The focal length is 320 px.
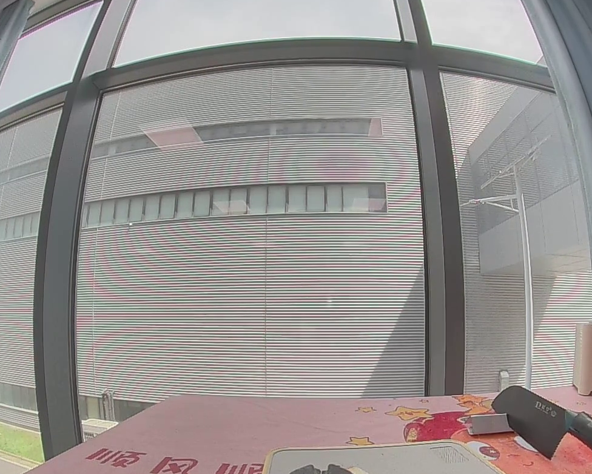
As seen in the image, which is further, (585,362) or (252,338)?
(252,338)

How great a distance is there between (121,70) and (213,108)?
538 millimetres

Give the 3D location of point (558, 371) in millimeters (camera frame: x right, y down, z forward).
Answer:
(968, 441, 868)

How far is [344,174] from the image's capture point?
3.791ft

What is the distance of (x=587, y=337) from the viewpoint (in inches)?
19.79

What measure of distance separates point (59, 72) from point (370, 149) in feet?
5.502

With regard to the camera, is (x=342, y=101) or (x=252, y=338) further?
(x=342, y=101)

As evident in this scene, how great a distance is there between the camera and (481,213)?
3.413 feet

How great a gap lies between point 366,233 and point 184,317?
2.330 ft

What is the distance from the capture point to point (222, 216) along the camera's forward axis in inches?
45.71

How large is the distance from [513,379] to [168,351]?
125.6 centimetres

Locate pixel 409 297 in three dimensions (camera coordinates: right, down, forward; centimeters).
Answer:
(38.8, 19.4, 103.0)

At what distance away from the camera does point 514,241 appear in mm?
1005

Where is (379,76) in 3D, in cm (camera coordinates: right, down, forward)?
(32.7, -66.4, 124.7)

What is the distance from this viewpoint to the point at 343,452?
0.327 metres

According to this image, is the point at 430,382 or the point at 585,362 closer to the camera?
the point at 585,362

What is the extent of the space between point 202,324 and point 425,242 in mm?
841

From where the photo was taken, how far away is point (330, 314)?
104.1 centimetres

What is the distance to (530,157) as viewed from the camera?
1080mm

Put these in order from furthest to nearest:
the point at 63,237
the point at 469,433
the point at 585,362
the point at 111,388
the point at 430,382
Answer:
1. the point at 63,237
2. the point at 111,388
3. the point at 430,382
4. the point at 585,362
5. the point at 469,433

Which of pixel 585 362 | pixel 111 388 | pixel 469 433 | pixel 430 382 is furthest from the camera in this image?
pixel 111 388

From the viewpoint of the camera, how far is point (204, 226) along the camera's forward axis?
1.160 meters

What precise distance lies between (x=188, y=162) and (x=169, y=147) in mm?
122
